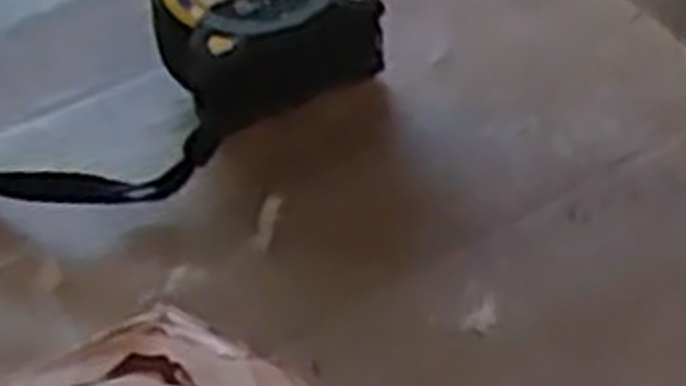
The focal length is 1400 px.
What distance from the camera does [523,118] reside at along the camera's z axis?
1.538 feet

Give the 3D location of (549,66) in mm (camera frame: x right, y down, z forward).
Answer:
(72, -44, 487)

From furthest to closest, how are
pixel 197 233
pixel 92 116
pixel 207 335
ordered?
pixel 92 116 → pixel 197 233 → pixel 207 335

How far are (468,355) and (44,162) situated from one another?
167 millimetres

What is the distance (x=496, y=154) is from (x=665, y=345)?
0.320 ft

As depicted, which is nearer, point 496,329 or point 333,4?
point 496,329

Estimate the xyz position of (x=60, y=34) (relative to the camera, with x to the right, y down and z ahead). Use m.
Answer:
(-0.103, -0.058, 0.520)

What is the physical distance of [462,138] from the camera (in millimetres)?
468

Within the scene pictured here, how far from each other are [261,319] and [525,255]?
83 mm

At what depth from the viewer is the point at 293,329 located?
0.406 m

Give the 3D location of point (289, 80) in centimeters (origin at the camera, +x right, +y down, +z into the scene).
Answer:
(-1.8, -3.7, 46.3)

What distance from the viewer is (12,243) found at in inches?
17.44

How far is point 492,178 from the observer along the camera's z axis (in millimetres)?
454

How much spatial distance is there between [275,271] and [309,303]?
0.74 inches

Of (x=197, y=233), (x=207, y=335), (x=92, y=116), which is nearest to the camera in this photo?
(x=207, y=335)

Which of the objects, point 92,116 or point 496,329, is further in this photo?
point 92,116

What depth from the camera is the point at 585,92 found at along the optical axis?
0.477m

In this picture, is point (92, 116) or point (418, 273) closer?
point (418, 273)

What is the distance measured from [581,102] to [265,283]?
0.422ft

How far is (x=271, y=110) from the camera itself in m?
0.470

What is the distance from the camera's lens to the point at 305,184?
17.72 inches

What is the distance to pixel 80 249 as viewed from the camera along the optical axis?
44.1 cm

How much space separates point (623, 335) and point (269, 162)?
0.128m
